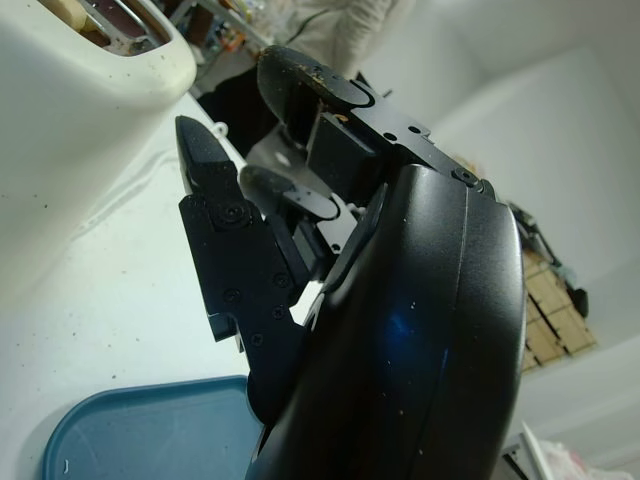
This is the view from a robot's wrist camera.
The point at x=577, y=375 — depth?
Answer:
9.0 feet.
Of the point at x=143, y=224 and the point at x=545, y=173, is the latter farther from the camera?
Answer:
Yes.
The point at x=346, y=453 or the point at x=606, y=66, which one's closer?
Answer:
The point at x=346, y=453.
